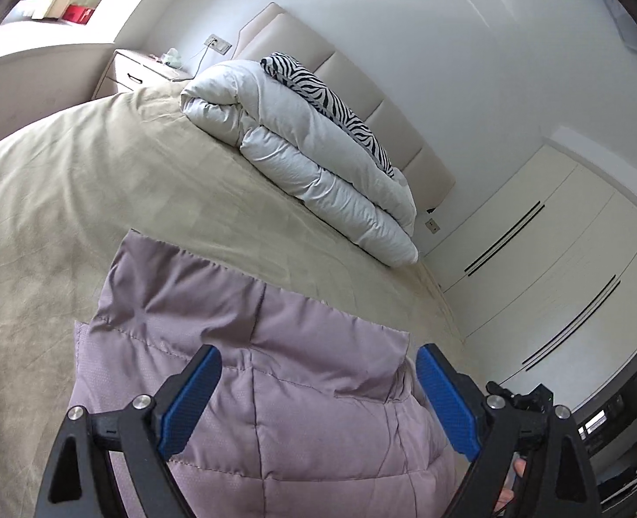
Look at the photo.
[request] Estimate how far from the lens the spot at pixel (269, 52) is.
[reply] 1.156 m
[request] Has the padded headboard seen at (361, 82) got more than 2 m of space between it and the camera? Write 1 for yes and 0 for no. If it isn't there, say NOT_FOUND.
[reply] 0
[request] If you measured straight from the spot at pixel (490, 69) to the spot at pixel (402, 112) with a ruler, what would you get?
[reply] 0.898 m
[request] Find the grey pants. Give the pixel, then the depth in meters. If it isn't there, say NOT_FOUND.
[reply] NOT_FOUND
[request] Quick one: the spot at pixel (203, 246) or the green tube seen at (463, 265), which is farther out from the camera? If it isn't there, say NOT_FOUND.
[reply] NOT_FOUND
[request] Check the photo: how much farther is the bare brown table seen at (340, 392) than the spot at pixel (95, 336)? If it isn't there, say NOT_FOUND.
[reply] NOT_FOUND
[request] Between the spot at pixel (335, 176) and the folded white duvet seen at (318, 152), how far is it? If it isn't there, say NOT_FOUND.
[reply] 0.097 m
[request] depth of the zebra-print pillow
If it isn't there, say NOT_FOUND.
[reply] 0.713 m
